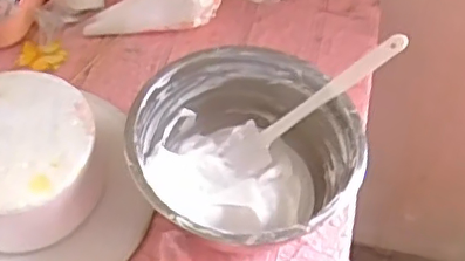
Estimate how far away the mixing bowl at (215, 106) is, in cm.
57.1
